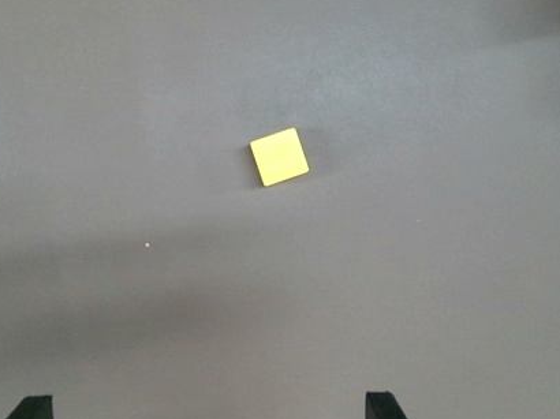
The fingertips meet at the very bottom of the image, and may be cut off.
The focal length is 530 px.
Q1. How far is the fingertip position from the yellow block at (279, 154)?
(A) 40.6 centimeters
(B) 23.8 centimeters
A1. A

